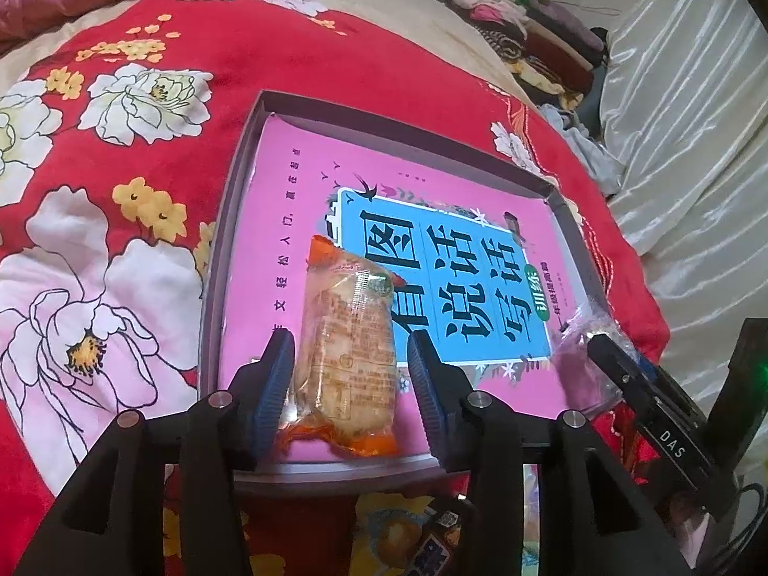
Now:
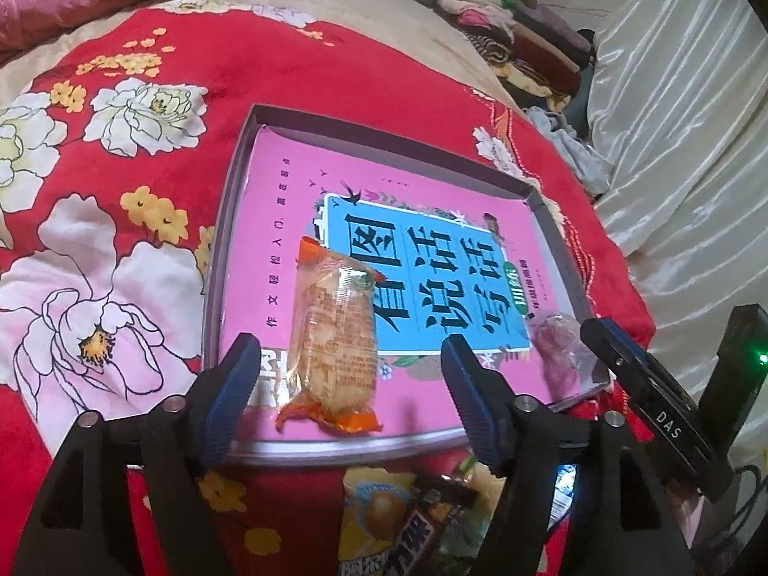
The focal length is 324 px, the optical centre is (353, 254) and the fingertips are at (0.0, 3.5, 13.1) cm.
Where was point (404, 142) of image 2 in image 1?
[422, 135]
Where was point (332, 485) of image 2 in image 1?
[342, 512]
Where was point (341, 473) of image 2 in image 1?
[352, 500]
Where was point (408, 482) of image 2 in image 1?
[423, 505]
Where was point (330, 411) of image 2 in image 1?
[343, 433]
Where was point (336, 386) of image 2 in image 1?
[351, 406]
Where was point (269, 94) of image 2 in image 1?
[278, 83]
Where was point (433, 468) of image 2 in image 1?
[451, 488]
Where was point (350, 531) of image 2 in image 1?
[360, 559]
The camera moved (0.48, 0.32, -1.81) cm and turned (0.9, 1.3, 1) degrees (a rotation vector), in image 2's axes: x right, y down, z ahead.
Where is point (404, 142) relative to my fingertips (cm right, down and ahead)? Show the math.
Same point in image 1: (422, 135)
Lens distortion: small
With the camera's turn undone = (422, 135) rotated by (-0.9, -1.3, -1) degrees = (412, 140)
Disparity in x = 412 − 404 = 8 px, too small to triangulate
Depth ≈ 26.4 cm
Right of the camera ≈ 4.3 cm
Down from the camera ≈ -9.6 cm
From the fingertips = (right, down, depth) − fingertips = (4.3, -9.6, 26.4) − (0.0, 3.5, 13.1) = (4.3, -13.1, 13.3) cm
Between the fingers? no
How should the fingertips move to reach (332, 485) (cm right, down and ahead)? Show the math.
Same point in image 1: (342, 512)
Lens distortion: too large to triangulate
Depth ≈ 12.0 cm
Right of the camera ≈ -1.0 cm
Down from the camera ≈ 10.5 cm
From the fingertips = (right, down, depth) − fingertips = (-1.0, 10.5, 12.0) − (0.0, 3.5, 13.1) = (-1.0, 7.0, -1.1) cm
Between the fingers? no
